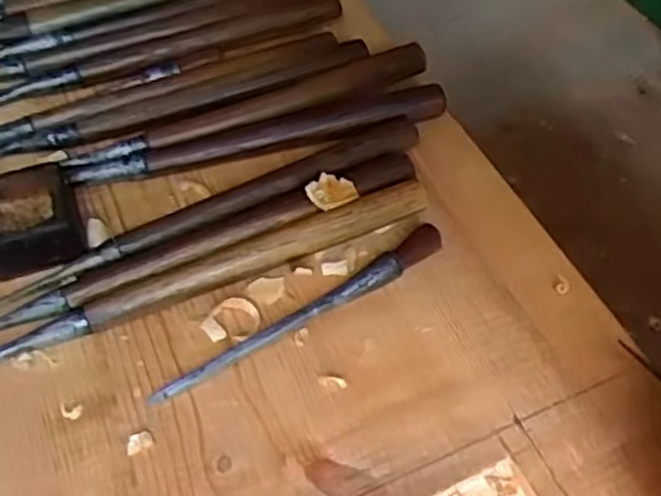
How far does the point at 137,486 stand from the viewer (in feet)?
0.94

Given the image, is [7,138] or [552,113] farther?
[552,113]

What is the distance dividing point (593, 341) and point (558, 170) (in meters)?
0.95

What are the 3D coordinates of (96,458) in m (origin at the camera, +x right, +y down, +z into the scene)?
(-0.091, 0.082, 0.295)

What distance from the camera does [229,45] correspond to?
0.44 metres

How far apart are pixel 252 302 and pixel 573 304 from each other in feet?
0.47

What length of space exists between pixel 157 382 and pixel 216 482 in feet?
0.17

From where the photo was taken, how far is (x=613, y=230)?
1182mm

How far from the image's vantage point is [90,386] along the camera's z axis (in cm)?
31.3

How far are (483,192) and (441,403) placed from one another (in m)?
0.12

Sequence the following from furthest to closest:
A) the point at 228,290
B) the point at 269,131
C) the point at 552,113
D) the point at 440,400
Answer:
the point at 552,113 → the point at 269,131 → the point at 228,290 → the point at 440,400

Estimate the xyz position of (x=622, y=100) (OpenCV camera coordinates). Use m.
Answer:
(0.523, -0.265, 1.322)

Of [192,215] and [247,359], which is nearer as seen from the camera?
[247,359]

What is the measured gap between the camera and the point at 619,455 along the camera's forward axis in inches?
11.26

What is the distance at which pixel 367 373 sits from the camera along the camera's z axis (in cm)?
31.2

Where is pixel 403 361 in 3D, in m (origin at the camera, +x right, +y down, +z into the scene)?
(0.031, 0.048, 0.316)

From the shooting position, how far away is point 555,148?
4.068 feet

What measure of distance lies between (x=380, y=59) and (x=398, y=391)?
198 millimetres

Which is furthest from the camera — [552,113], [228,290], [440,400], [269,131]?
[552,113]

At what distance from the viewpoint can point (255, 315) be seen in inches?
12.98

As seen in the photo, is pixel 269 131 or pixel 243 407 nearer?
pixel 243 407

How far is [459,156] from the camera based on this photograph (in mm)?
393

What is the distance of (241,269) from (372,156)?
0.300ft
